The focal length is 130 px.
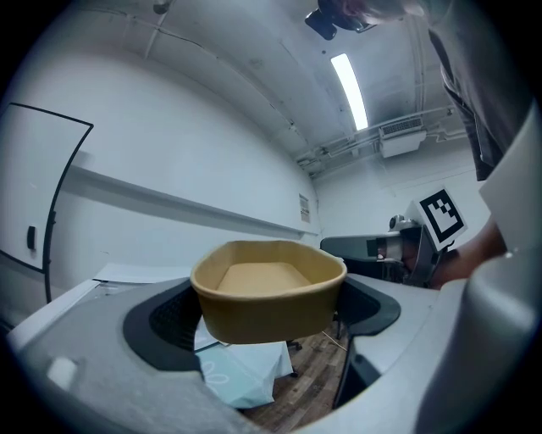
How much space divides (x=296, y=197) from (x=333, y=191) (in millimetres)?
1153

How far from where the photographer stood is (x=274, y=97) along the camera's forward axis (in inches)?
61.34

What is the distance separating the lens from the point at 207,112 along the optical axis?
3.848 feet

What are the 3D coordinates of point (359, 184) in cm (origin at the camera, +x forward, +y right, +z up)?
(249.8, 199.1, 68.0)

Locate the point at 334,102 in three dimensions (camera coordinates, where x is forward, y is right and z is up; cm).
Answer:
(154.6, 102.7, 182.6)

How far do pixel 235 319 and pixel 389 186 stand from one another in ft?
10.750

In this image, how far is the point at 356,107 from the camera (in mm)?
1202

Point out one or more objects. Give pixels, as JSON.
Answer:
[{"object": "container", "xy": [269, 288]}]

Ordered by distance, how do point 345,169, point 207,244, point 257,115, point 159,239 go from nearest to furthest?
point 159,239 → point 207,244 → point 257,115 → point 345,169

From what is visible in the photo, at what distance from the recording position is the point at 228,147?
135.3cm

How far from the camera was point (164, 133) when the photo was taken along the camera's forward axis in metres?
0.810

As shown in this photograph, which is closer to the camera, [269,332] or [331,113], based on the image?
[269,332]

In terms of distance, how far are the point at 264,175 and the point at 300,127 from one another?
128.1cm

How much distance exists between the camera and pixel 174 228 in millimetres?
922

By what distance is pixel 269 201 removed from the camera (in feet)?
5.740

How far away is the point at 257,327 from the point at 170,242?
1.161 m

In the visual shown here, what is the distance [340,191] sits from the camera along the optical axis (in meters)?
2.778

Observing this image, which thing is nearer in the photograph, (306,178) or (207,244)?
(207,244)
